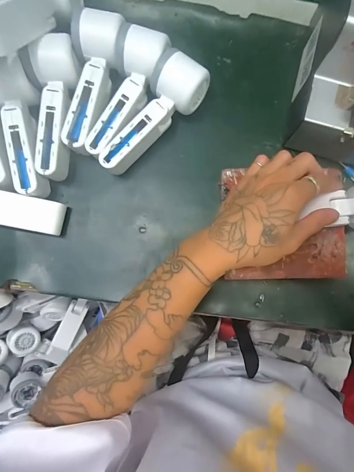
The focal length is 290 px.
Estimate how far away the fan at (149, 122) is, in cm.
35.8
